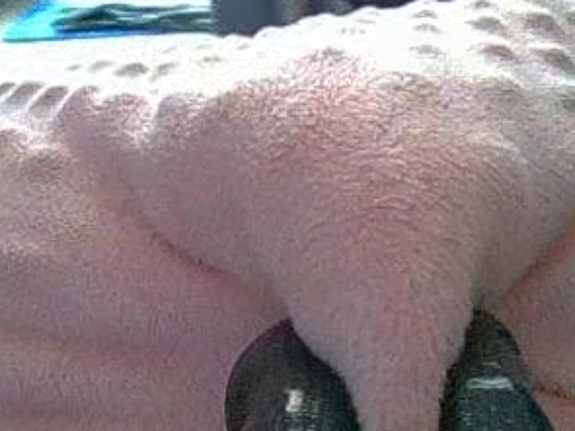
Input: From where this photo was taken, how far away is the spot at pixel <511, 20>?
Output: 5.8 inches
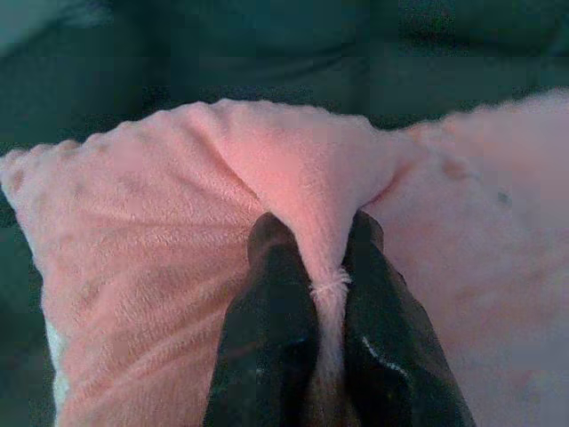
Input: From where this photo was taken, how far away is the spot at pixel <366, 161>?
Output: 3.8 inches
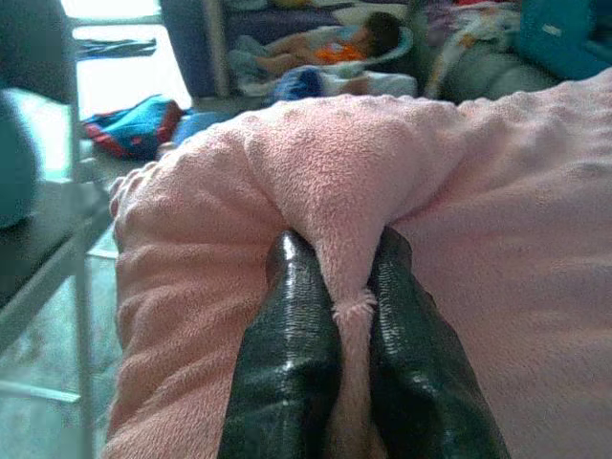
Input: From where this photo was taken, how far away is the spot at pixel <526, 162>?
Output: 5.1 inches
